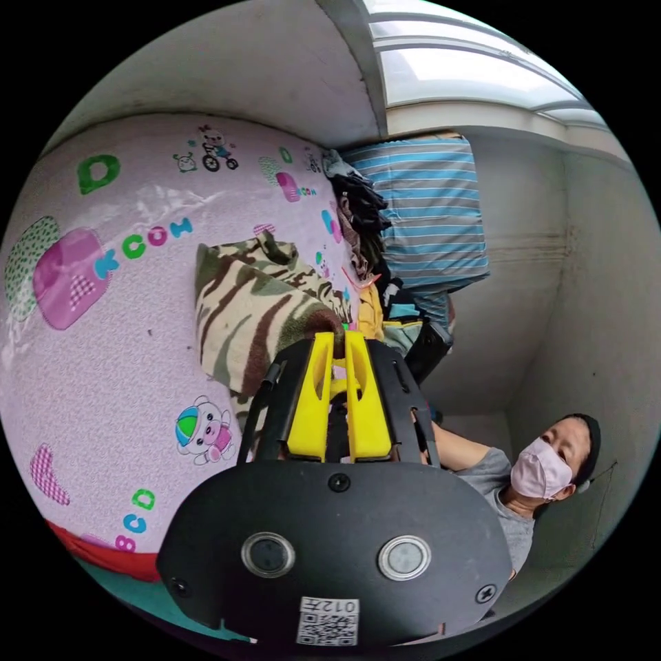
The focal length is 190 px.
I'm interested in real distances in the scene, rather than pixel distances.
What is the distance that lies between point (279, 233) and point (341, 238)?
713 mm

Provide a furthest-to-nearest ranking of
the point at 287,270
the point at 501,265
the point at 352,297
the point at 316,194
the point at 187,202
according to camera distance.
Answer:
the point at 501,265
the point at 352,297
the point at 316,194
the point at 287,270
the point at 187,202

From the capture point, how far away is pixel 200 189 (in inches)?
14.46

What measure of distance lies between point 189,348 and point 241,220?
1.389ft

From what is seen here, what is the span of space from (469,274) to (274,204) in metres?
1.934

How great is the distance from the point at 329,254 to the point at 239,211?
0.642 m

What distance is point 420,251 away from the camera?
1673mm

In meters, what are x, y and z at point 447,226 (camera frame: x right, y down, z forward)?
(1.049, -1.026, 1.458)

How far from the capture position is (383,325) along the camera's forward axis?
5.199 feet

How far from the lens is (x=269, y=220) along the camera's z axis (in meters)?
0.633

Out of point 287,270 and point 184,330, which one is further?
point 287,270

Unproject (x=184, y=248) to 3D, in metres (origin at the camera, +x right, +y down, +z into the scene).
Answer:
(-0.360, -0.211, 0.358)

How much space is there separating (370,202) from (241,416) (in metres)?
1.432

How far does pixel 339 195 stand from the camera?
124.7 cm

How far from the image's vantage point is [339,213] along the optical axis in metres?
1.254

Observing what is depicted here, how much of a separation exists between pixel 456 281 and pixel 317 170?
168.0 cm

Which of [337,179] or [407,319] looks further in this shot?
[407,319]

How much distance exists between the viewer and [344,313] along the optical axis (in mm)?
1187

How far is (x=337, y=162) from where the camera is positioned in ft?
3.710

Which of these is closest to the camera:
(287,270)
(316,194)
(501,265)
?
(287,270)

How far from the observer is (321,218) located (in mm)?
1023

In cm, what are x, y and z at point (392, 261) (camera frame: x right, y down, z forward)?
(58.4, -75.5, 183.4)
